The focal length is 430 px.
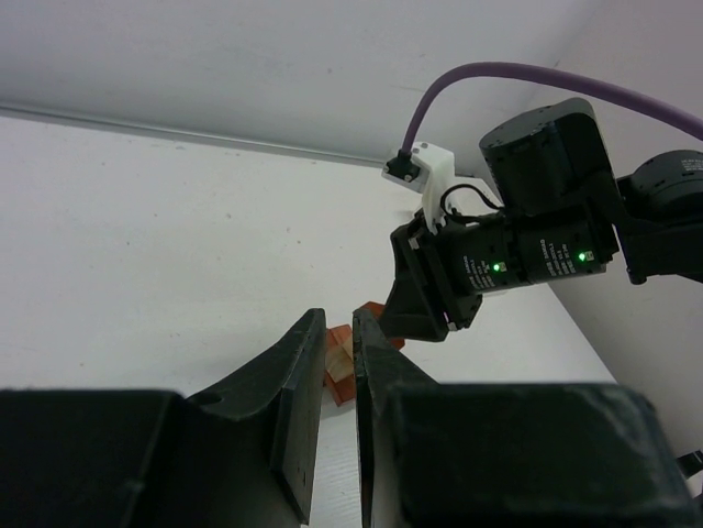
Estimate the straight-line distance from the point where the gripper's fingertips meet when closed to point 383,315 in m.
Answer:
0.240

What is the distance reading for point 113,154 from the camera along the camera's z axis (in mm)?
585

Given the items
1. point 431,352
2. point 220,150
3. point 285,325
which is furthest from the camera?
point 220,150

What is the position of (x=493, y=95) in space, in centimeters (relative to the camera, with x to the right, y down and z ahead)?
(30.6, -38.2, 93.4)

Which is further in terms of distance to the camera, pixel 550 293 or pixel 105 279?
pixel 550 293

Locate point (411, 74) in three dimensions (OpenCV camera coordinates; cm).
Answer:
(11.0, -37.4, 81.7)

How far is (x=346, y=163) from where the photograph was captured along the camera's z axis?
82.3cm

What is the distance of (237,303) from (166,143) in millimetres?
299

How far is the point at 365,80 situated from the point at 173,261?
1.635ft

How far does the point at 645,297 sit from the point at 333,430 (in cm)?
67.0

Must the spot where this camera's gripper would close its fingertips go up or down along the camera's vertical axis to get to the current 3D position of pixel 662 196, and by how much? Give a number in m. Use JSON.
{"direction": "up", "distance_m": 0.059}

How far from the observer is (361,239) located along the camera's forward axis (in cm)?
69.2

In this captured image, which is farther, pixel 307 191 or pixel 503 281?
pixel 307 191

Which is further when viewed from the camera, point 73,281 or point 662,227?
point 73,281

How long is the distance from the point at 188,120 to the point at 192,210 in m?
0.233

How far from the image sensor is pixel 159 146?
2.077 ft

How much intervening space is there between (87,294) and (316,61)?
0.521 m

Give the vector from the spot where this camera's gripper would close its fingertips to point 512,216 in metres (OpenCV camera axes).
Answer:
(0.114, -0.053, 0.143)

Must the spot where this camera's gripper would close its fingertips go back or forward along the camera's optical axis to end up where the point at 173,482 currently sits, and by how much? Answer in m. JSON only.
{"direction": "back", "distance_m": 0.111}

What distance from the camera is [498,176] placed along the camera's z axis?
277 mm

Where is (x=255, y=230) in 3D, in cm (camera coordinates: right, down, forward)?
(-13.9, -5.6, 60.5)

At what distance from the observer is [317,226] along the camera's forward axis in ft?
2.191

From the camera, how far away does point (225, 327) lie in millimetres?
492

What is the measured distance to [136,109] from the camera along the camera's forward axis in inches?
26.66

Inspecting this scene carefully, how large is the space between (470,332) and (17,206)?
0.614 meters

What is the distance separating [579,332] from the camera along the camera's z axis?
787mm

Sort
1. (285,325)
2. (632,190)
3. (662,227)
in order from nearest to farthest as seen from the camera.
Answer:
1. (662,227)
2. (632,190)
3. (285,325)
